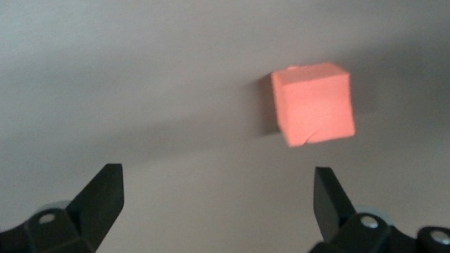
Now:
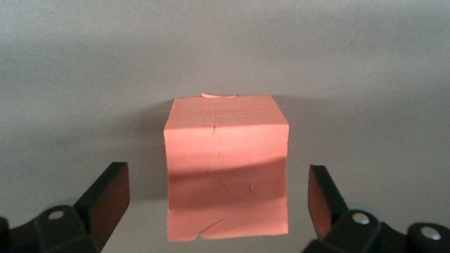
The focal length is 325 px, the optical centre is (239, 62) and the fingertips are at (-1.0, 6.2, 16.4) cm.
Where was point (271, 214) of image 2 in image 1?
[345, 125]
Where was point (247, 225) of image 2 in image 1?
[332, 132]
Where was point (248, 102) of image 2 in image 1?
[319, 67]
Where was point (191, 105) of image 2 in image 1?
[286, 73]
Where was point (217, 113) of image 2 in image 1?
[305, 74]
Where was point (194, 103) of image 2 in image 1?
[286, 72]
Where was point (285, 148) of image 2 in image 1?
[348, 87]
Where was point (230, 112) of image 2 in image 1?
[313, 72]
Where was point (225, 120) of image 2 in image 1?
[312, 76]
